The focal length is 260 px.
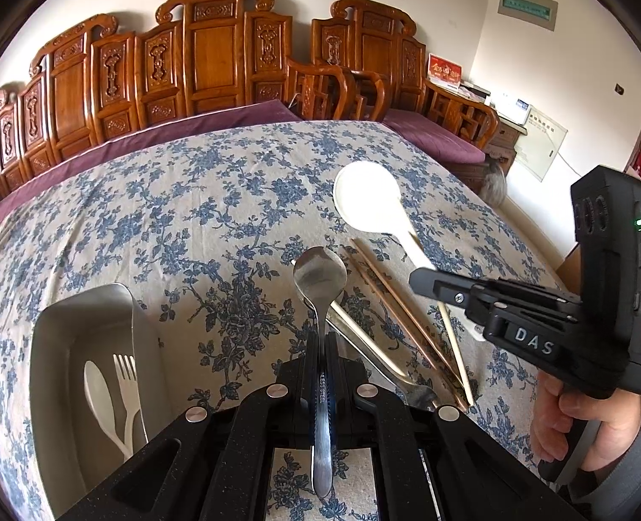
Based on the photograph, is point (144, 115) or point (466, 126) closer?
point (144, 115)

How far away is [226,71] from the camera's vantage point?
0.845 meters

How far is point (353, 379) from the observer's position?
86mm

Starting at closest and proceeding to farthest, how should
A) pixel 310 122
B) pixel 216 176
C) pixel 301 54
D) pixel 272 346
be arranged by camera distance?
pixel 272 346 → pixel 216 176 → pixel 310 122 → pixel 301 54

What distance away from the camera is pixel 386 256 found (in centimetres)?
28.5

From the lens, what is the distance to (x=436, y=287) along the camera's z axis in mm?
155

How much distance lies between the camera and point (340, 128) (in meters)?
0.549

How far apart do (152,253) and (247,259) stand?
114 mm

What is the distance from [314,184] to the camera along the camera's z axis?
36.4 centimetres

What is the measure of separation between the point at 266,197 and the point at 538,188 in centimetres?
175.1

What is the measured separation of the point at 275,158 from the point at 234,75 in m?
0.837

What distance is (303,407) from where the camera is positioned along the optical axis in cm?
7.2

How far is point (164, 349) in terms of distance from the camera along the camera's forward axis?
0.598ft

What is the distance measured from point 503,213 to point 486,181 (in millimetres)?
310

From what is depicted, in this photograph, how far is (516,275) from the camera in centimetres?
29.7

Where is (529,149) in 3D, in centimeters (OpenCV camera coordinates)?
(131.7, -73.0, 114.3)

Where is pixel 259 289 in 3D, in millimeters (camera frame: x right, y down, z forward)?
(-56, 27, 236)

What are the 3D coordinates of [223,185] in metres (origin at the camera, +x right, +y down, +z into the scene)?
(-0.138, -0.109, 0.344)

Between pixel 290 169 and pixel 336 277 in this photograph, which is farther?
pixel 290 169

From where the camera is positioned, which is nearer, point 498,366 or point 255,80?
point 498,366

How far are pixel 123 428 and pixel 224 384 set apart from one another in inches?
3.94

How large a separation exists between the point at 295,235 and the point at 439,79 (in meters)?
1.613

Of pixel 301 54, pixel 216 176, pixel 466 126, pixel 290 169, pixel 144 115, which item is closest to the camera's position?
pixel 216 176
